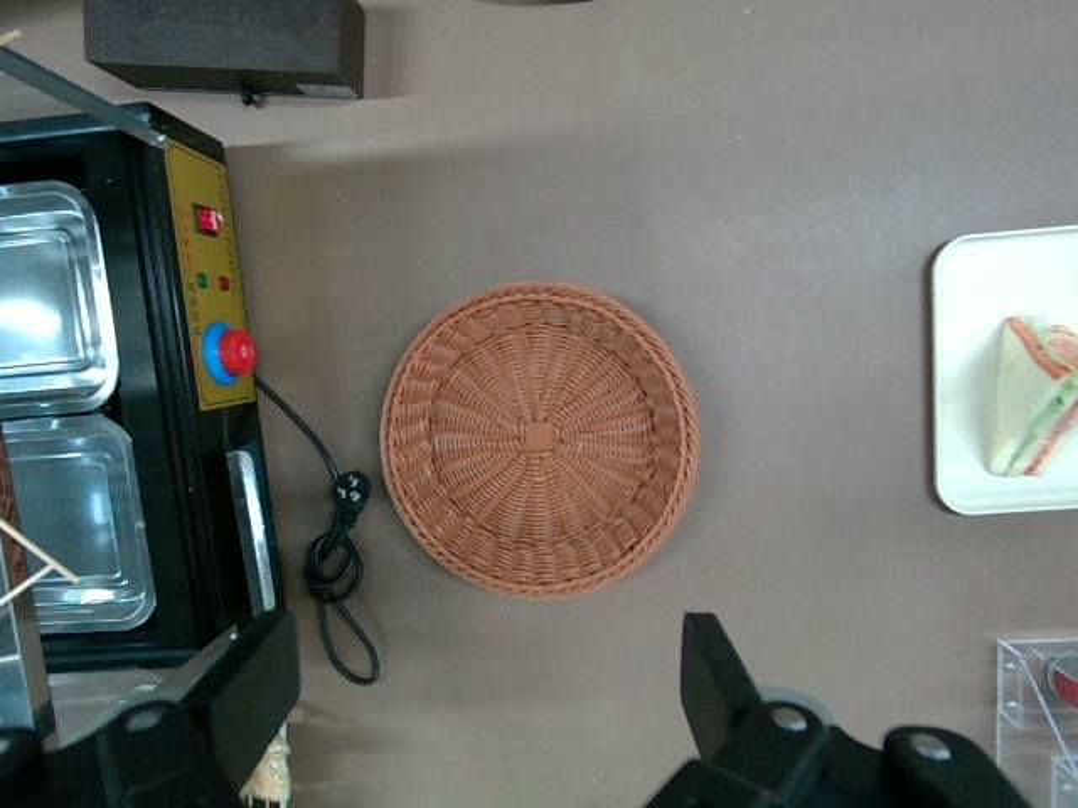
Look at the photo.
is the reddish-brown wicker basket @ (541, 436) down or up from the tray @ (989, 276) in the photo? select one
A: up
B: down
B
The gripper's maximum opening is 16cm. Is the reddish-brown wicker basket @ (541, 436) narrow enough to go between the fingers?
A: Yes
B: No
B
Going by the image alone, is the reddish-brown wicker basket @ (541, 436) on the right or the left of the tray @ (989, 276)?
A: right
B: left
B
